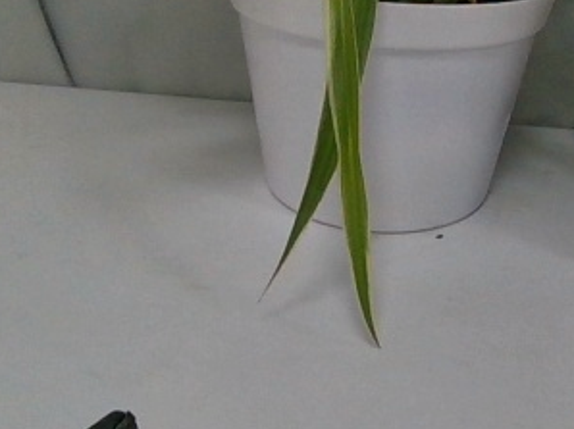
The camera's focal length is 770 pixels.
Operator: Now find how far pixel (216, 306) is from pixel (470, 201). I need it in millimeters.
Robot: roughly 167 mm
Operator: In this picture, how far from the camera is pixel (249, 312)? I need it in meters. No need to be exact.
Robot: roughly 0.37 m
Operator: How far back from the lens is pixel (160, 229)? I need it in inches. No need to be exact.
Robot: roughly 17 in
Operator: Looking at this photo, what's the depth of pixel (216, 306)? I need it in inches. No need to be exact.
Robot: roughly 15 in
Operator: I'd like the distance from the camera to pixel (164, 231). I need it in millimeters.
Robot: roughly 439 mm
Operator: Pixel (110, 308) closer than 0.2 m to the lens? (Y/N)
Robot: N
